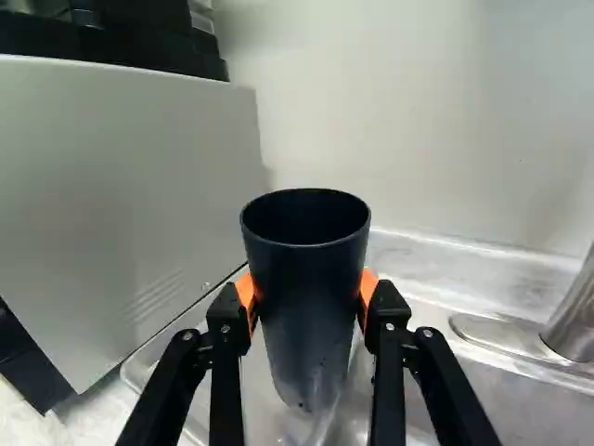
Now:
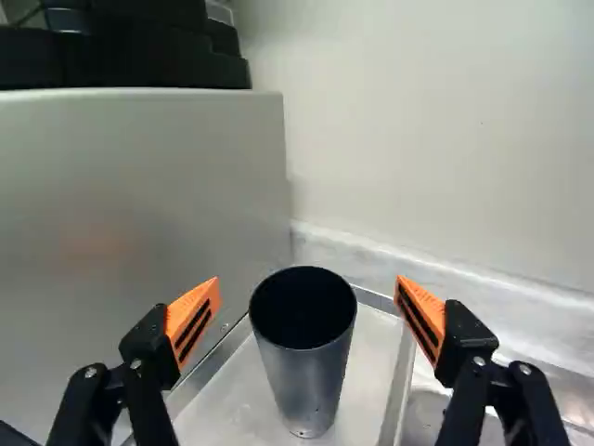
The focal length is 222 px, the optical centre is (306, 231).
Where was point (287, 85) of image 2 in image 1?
[260, 86]
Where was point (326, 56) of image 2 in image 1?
[292, 60]
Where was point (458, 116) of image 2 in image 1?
[397, 104]
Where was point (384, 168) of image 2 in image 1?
[344, 151]
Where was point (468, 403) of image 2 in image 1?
on the gripper
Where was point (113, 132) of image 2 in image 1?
[119, 98]
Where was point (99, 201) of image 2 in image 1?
[106, 148]
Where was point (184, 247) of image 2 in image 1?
[171, 202]
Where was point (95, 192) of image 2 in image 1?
[103, 141]
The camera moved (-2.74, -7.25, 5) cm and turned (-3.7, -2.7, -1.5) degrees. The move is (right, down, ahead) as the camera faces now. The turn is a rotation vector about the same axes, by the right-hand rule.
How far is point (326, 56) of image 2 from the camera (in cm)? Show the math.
Same point in image 1: (292, 60)
Lens distortion: small
Without the rotation = (292, 60) rotated by (3.7, 2.7, 1.5) degrees = (307, 36)
Disparity in y = 36 − 56 = -20 px
Pixels from centre = 36 − 231 = -195 px
Depth = (focal length × move down − pixels from centre × move ahead) / disparity = (222 × (-7.25) − (-195) × 5) / (-20) = (-1609.5 − (-975)) / (-20) = -634.5 / (-20) = 31.7 cm
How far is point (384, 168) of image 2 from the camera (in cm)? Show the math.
Same point in image 1: (344, 151)
Lens distortion: small
Without the rotation = (344, 151) rotated by (3.7, 2.7, 1.5) degrees = (358, 135)
Disparity in y = 135 − 168 = -33 px
Pixels from centre = 135 − 231 = -96 px
Depth = (focal length × move down − pixels from centre × move ahead) / disparity = (222 × (-7.25) − (-96) × 5) / (-33) = (-1609.5 − (-480)) / (-33) = -1129.5 / (-33) = 34.2 cm
